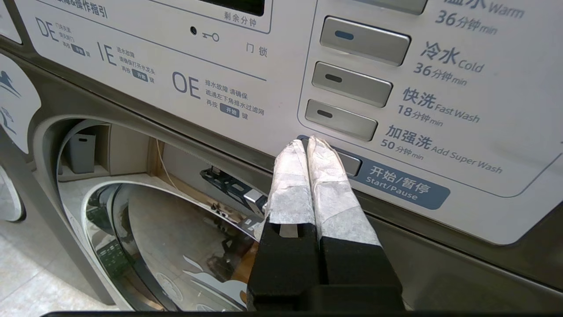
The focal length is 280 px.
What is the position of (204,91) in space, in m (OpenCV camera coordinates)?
(-0.038, -0.034, 0.139)

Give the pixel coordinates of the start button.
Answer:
(350, 164)

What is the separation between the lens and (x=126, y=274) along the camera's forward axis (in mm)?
492

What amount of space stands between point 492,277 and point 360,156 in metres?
0.089

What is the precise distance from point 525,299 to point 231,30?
0.182 meters

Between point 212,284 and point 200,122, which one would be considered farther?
point 212,284

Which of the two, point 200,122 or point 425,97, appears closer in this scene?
point 425,97

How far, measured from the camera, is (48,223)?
0.623 m

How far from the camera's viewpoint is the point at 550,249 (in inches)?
4.49

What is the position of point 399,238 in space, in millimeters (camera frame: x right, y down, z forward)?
(60, 40, 146)

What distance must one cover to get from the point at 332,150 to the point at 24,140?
0.382m

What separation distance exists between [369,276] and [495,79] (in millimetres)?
71

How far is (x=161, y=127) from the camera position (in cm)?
17.9

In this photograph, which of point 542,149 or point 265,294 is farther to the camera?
point 542,149

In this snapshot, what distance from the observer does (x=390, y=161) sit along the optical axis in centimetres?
11.8

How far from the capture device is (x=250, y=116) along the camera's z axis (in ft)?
0.444

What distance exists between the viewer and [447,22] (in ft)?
0.269

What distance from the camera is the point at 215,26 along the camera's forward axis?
115mm
